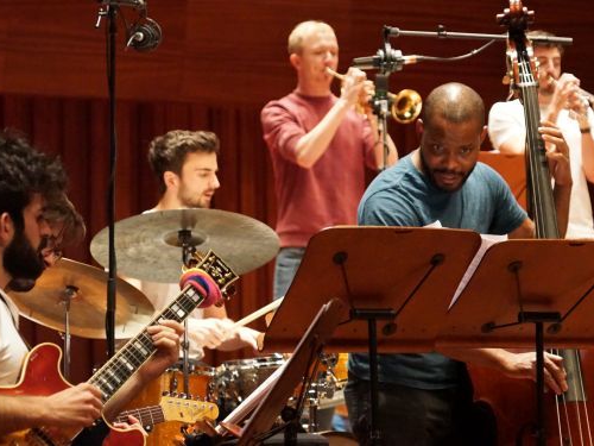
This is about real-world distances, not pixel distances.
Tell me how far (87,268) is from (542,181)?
2.19 metres

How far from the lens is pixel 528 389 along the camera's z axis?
8.23 m

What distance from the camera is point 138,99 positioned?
50.3ft

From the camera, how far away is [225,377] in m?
10.9

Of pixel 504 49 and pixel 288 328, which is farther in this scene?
pixel 504 49

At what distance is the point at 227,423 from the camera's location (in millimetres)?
7718

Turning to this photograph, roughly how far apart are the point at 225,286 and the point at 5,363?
2068mm

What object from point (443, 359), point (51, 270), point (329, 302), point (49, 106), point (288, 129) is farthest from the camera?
point (49, 106)

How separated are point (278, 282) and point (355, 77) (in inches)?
41.6

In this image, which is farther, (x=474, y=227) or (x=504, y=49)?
(x=504, y=49)

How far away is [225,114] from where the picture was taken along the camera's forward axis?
622 inches

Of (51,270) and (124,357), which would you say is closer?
(124,357)

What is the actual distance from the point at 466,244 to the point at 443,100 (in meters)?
1.21

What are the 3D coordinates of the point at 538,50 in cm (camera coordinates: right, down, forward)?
(113, -80, 1178)

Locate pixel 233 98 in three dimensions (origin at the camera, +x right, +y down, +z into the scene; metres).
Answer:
(-0.39, -0.77, 15.64)

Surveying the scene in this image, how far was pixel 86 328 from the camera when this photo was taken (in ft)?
34.6

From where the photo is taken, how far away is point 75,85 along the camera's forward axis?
14906 mm

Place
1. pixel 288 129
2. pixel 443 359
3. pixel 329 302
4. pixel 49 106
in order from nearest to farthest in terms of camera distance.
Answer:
pixel 329 302
pixel 443 359
pixel 288 129
pixel 49 106

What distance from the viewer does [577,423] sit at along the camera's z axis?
822 cm

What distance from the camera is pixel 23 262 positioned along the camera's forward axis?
22.6 feet

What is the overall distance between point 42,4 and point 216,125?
161cm

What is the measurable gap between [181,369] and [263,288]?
5357 mm

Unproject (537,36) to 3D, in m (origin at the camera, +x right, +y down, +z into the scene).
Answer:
(1.01, -0.79, 10.63)
